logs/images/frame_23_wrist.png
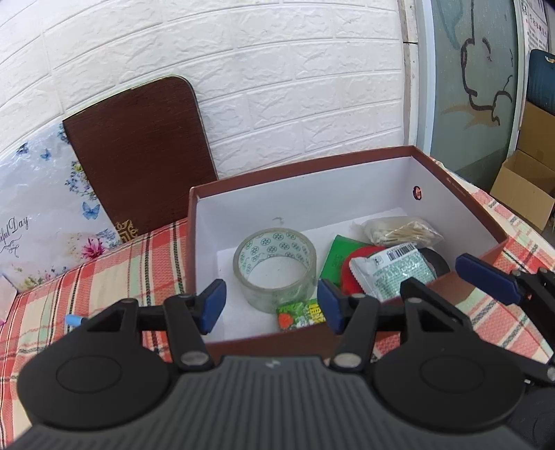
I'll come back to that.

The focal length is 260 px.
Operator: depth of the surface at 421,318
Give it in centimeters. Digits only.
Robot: 8.1
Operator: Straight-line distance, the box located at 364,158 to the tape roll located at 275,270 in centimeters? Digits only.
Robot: 18.3
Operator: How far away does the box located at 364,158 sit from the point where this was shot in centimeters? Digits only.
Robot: 30.6
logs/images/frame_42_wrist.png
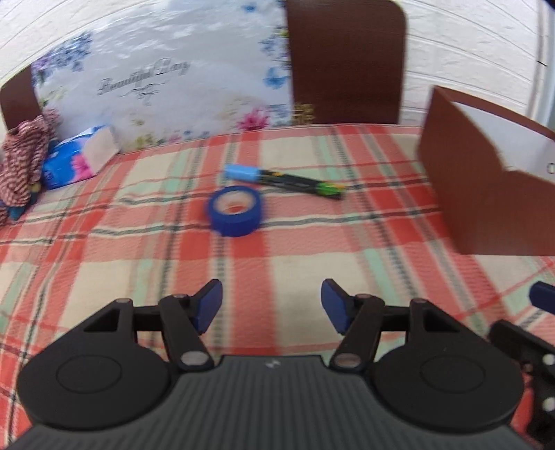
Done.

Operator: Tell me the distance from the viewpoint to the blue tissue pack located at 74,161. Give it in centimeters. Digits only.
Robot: 32.9
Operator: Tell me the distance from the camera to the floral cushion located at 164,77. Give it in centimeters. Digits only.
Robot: 35.0
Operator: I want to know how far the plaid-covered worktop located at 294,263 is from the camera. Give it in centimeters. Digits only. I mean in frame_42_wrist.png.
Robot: 21.8
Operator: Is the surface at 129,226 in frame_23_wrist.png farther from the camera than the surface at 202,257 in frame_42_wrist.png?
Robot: yes
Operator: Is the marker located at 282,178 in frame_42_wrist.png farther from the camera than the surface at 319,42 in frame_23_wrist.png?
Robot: no
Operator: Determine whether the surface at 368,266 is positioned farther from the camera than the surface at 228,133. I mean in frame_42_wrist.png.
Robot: no
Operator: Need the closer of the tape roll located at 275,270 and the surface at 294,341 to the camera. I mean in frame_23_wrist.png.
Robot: surface at 294,341
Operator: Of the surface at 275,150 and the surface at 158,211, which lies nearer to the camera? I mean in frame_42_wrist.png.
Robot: surface at 158,211
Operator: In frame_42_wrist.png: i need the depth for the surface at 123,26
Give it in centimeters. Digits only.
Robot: 27.6
